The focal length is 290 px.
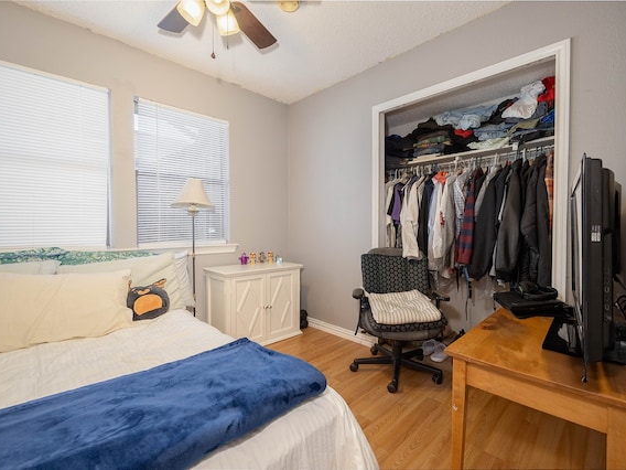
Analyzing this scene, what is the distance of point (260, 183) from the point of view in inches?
130

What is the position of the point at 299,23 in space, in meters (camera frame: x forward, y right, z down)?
(2.09, -0.10, -1.54)

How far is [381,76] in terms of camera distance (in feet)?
8.53

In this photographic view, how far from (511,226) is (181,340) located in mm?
2171

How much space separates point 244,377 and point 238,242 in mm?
2226

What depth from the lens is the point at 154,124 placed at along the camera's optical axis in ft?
8.64

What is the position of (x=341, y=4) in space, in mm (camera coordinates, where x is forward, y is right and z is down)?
(1915, 194, -1546)

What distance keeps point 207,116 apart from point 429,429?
3.14 m

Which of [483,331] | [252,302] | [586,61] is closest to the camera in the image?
[483,331]

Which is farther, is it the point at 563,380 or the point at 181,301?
the point at 181,301

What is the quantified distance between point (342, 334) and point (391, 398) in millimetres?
1108

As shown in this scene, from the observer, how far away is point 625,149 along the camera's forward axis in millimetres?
1441

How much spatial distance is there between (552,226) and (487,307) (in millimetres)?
1044

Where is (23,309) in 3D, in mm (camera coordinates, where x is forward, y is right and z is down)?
(1507, -1455, 376)

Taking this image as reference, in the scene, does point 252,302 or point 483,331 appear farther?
point 252,302

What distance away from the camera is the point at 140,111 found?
8.37ft

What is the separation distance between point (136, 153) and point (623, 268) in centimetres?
343

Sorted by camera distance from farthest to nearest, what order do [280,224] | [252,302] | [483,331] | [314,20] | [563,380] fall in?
[280,224], [252,302], [314,20], [483,331], [563,380]

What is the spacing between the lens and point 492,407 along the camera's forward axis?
5.72 feet

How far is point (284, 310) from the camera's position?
299 cm

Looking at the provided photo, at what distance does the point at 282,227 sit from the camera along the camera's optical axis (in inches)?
139

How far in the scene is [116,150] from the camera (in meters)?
2.41

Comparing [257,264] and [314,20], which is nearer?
[314,20]
